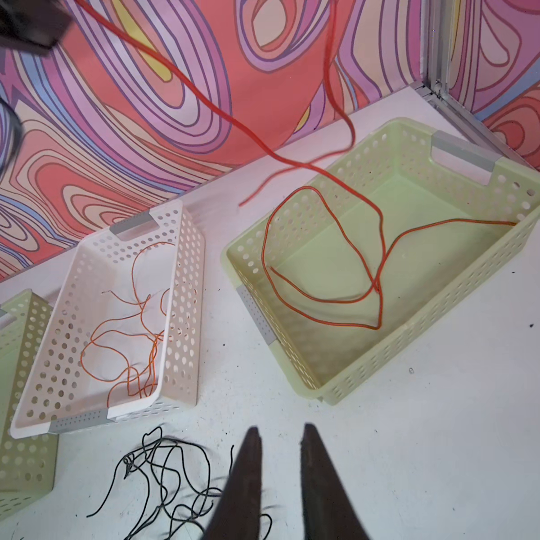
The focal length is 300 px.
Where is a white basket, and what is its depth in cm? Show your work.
Pixel: (64, 400)
Opposite edges: (50, 316), (200, 323)
Apparent size = sqrt((200 - 50)**2 + (323 - 316)**2) = 150 px
Real size ~ 22.5 cm
Distance = focal length * real size / apparent size = 300 * 22.5 / 150 = 45.0 cm
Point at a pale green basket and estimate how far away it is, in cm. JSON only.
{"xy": [444, 259], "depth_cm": 35.6}
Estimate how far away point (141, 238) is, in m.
0.528
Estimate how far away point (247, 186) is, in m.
0.579
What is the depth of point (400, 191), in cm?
43.4
